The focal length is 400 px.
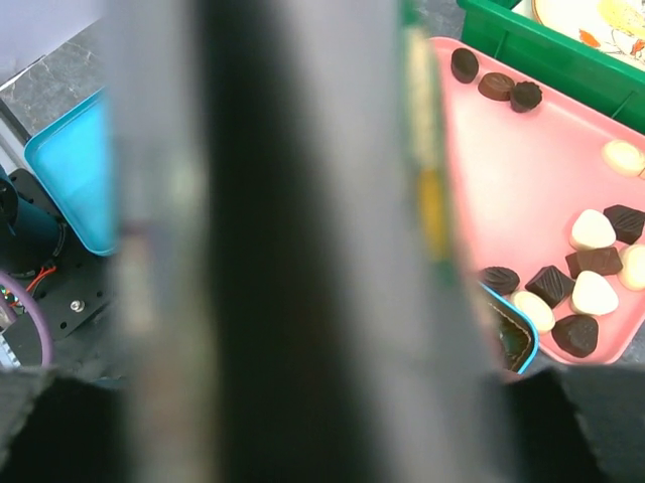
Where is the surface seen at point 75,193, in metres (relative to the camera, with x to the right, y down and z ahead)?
(-0.256, -0.051, 0.407)

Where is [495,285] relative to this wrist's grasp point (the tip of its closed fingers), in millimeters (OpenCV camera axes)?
(141, 14, 164)

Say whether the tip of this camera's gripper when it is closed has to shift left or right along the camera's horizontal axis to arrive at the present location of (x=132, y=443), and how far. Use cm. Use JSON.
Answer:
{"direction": "left", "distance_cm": 2.2}

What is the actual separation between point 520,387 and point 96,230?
0.423 meters

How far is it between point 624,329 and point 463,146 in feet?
0.666

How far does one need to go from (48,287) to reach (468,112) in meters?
0.437

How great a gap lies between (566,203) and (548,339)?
125 mm

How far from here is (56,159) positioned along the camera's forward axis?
0.426 meters

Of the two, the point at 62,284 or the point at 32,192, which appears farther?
the point at 32,192

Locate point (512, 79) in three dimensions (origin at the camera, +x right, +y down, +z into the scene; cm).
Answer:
(18.9, -16.1, 38.5)

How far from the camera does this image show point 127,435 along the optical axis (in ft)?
0.154

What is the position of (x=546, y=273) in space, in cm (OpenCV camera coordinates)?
(18.2, 2.5, 31.6)

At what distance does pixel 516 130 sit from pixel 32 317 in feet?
1.547

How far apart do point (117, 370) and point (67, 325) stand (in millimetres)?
66

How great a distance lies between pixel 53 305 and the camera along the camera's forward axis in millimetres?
355

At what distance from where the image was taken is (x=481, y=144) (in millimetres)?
378

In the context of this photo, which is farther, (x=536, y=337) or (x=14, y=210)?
(x=14, y=210)

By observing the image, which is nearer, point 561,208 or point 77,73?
point 561,208

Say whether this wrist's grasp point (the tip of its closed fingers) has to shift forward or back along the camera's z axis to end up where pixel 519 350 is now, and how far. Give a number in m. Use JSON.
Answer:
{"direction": "forward", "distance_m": 0.114}

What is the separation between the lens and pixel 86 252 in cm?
37.2

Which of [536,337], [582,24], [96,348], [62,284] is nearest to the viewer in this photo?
[536,337]

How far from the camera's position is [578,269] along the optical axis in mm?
313

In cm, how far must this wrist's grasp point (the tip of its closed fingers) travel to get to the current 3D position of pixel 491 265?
23.6

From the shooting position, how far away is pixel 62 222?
38.6 centimetres

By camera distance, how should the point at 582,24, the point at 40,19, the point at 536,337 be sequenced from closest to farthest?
the point at 536,337 → the point at 582,24 → the point at 40,19

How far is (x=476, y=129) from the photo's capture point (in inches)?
15.14

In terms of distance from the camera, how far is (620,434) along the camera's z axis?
3.0 cm
